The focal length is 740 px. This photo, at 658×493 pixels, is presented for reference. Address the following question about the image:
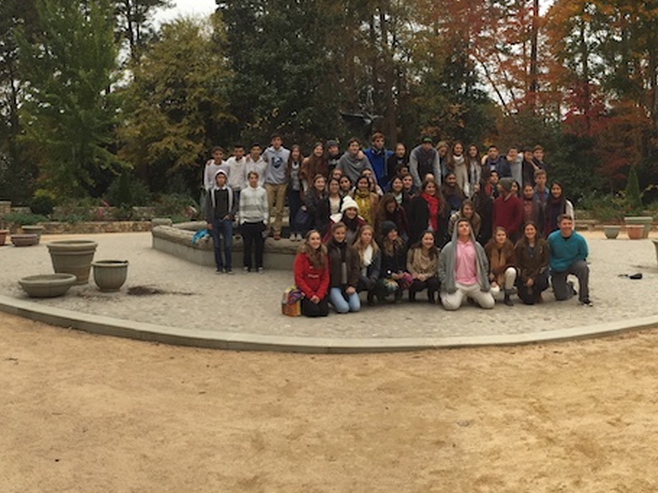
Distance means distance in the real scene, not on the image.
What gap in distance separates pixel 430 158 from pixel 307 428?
6435mm

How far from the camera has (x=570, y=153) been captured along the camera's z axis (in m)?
27.4

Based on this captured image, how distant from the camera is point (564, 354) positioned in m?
6.98

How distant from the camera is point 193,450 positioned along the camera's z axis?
5018 mm

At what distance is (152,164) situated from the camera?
30757 mm

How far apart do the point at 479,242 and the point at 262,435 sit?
5.65 metres

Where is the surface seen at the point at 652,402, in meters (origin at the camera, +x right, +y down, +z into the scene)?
(2.45, 1.19, 5.46)

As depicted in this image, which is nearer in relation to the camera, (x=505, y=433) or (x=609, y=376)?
(x=505, y=433)

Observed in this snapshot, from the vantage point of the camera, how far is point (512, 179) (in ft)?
33.8

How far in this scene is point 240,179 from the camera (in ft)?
40.2

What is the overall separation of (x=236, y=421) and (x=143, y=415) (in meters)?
0.71

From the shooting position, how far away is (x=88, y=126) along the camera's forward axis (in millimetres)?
29569

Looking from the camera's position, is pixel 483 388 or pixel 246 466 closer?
pixel 246 466

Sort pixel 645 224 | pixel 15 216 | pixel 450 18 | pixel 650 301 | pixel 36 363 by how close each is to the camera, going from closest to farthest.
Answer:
pixel 36 363 → pixel 650 301 → pixel 645 224 → pixel 15 216 → pixel 450 18

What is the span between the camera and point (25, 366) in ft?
23.6

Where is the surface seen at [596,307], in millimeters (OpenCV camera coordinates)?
(3285, 754, 8877)

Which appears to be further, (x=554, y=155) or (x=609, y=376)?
(x=554, y=155)

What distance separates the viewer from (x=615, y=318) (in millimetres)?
8183

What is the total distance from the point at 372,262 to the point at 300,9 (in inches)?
858

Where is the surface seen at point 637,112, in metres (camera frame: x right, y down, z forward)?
(11.17, -4.87, 25.70)

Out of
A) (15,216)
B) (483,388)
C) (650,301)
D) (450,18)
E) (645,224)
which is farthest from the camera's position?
(450,18)

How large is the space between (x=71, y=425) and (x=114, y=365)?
1.68 metres

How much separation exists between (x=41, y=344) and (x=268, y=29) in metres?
22.3
